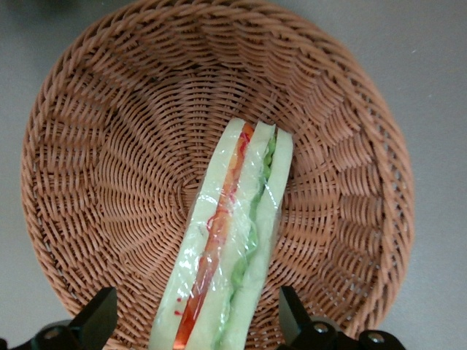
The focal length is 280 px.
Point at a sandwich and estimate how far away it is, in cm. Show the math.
Location: (211, 295)
Edges: (186, 229), (270, 255)
Size in the image = √((270 − 186)² + (255 − 229)²) = 88 px
True size ≈ 5.3 cm
Depth = focal length × true size ÷ size in the image = 280 × 5.3 ÷ 88 = 16.9 cm
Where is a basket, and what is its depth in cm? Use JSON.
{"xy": [136, 102], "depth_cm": 23.5}
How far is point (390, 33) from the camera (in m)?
0.198
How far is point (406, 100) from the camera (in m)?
0.203
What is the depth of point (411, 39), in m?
0.196
